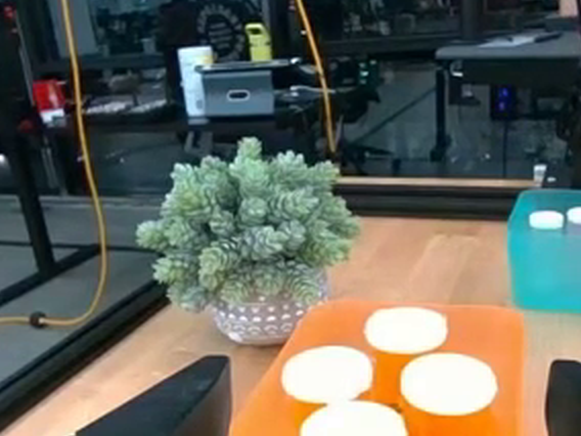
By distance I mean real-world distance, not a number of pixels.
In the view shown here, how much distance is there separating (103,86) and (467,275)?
7.694 ft

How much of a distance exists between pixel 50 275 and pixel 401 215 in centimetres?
272.6

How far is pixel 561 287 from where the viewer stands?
0.49 metres

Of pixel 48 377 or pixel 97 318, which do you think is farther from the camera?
pixel 97 318

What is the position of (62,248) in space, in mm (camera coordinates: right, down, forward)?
(-1184, 168, 3535)

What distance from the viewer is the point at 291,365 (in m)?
0.33

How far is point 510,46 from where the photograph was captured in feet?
3.81

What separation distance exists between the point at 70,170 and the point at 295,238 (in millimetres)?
3509

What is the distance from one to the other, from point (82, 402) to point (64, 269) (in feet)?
9.98

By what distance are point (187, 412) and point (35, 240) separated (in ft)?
10.65

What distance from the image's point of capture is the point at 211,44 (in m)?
2.38

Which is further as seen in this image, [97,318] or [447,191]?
[447,191]

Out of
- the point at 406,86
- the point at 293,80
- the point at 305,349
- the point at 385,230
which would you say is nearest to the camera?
the point at 305,349

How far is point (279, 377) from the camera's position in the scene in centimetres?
33.8

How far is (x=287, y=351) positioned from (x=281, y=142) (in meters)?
1.83

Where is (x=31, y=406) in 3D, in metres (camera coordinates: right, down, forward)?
(-0.177, 0.130, 0.455)

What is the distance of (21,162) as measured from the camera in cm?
283.7

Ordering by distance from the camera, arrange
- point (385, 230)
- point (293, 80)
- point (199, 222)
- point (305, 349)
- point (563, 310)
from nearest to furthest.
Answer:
1. point (305, 349)
2. point (199, 222)
3. point (563, 310)
4. point (385, 230)
5. point (293, 80)

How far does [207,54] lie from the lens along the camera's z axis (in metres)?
2.28

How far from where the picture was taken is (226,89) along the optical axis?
2.17 m

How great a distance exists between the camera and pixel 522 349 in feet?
1.19

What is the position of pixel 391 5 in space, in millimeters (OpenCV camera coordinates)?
(486, -1002, 3213)
